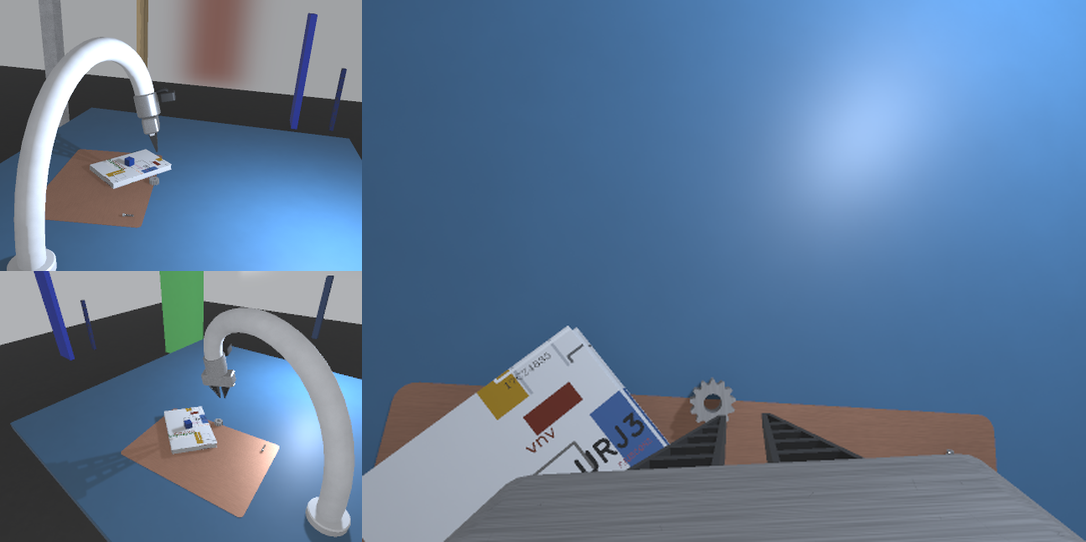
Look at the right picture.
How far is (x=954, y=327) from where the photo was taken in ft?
0.86

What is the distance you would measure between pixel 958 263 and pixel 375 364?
423 millimetres

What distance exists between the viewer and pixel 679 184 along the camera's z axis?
0.892ft

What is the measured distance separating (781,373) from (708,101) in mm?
226

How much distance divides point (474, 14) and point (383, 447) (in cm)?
31.6

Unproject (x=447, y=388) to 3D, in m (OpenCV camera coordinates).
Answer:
(-0.172, 0.075, 0.227)

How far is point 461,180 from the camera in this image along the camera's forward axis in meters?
0.26

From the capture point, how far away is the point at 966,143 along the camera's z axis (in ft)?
1.00

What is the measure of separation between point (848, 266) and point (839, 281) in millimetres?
15

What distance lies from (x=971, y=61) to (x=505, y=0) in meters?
0.41

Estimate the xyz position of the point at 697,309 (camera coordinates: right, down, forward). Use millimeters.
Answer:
(-16, 29, 251)

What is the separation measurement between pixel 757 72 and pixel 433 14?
253 mm

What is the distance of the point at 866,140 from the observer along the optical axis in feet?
0.97

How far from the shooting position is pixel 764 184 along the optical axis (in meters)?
0.28

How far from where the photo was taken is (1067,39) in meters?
0.34

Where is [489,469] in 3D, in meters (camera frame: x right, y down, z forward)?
(-0.133, 0.115, 0.202)

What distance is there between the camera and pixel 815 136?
29.2cm

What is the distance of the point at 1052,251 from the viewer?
0.937 ft
